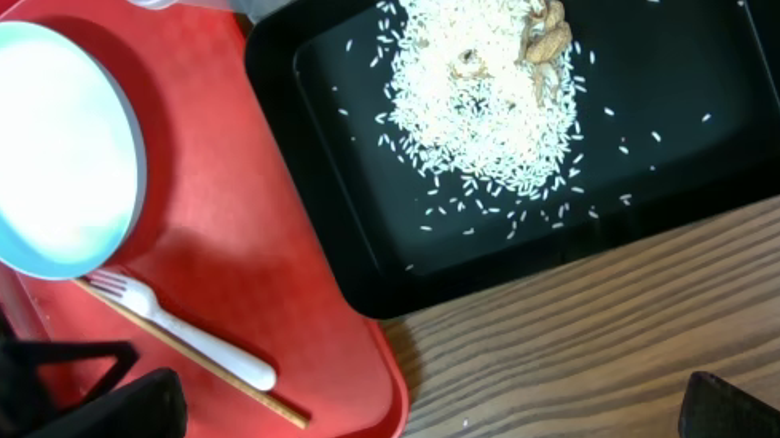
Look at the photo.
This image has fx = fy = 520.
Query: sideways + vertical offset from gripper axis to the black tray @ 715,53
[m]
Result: 0.147 metres right, 0.032 metres up
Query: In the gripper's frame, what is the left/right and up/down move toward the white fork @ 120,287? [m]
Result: 0.237 metres left, 0.146 metres down
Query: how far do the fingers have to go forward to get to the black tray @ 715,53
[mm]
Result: roughly 208 millimetres
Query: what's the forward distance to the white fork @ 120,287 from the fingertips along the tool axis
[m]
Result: roughly 0.254 metres
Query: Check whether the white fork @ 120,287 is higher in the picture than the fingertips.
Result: yes
